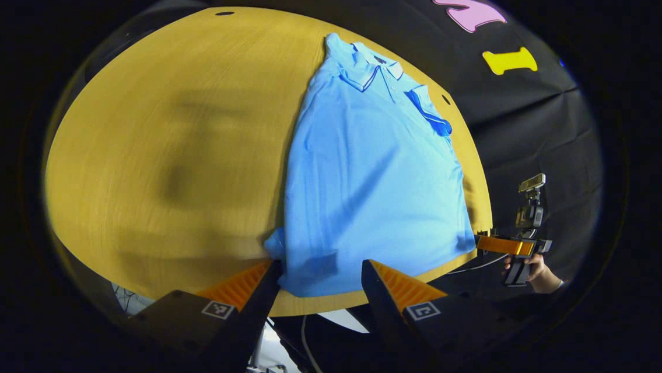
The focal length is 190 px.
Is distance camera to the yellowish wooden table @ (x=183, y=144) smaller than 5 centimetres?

nope

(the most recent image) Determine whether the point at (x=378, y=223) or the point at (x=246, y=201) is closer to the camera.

Going with the point at (x=246, y=201).

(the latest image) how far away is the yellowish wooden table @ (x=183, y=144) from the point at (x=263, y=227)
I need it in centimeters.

They're about 11.4 centimetres apart.

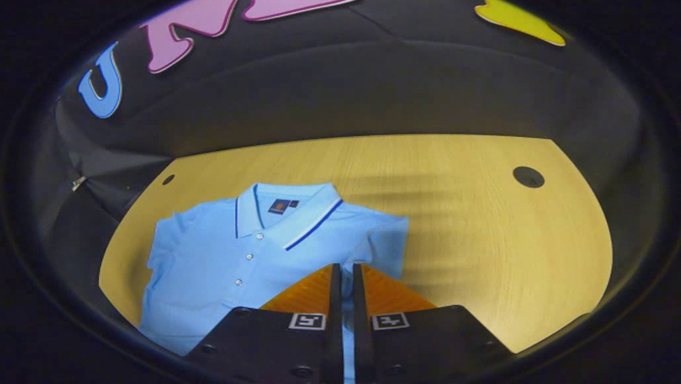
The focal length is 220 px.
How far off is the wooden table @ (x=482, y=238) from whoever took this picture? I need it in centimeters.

Close to 23.0 centimetres.

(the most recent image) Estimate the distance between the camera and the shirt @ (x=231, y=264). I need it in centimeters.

About 26.7 centimetres from the camera.

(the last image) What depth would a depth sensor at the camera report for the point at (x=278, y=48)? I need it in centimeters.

Close to 25.4 centimetres.

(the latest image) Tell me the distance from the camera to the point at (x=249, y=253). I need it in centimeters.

Maybe 27.3 centimetres.

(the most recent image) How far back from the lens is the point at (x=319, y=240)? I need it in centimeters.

26.8 centimetres, roughly.

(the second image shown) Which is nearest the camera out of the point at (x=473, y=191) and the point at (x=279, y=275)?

The point at (x=279, y=275).

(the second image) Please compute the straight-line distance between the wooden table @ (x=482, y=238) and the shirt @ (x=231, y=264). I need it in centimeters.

Around 35.5 centimetres, point to point.

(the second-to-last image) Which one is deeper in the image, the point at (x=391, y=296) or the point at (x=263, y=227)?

Looks like the point at (x=263, y=227).

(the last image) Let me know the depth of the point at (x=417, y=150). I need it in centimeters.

Approximately 38.7 centimetres.

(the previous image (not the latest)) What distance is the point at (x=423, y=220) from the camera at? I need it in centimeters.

Estimated at 24.3 centimetres.

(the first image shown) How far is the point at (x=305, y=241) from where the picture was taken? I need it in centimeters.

Depth: 15.3 centimetres.

